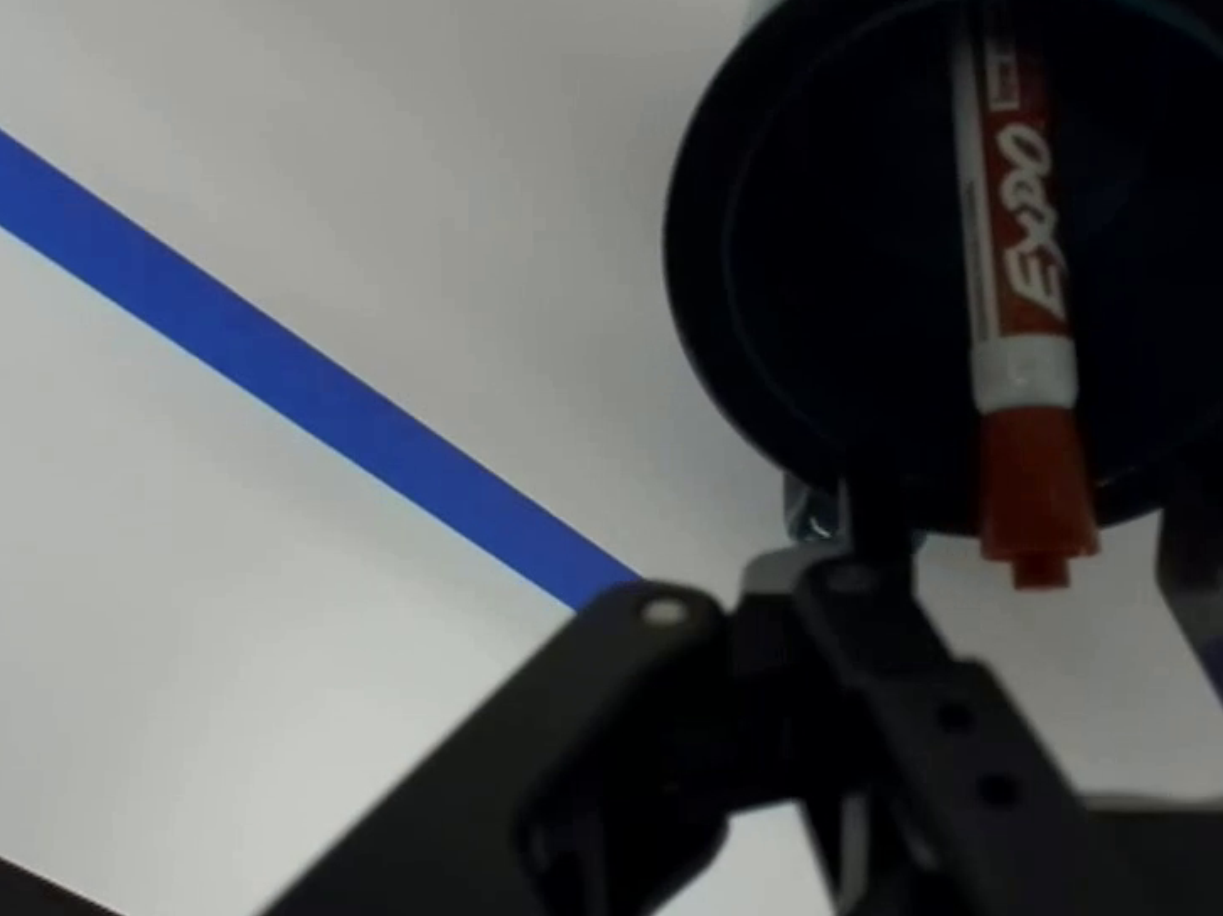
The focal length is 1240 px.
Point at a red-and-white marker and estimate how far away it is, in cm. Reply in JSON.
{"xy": [1035, 485], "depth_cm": 18.5}
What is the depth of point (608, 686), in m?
0.107
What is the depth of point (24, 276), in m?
0.296
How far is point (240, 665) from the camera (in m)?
0.370
